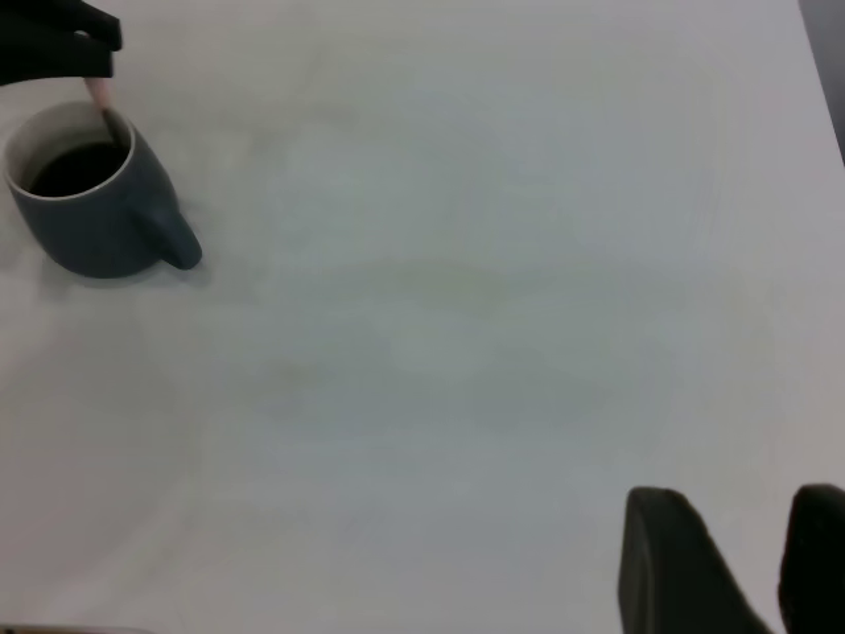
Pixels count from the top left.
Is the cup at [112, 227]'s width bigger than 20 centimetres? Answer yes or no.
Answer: No.
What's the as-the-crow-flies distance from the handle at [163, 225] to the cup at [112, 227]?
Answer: It comes to 3.0 centimetres.
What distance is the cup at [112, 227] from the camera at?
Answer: Approximately 51.2 centimetres.
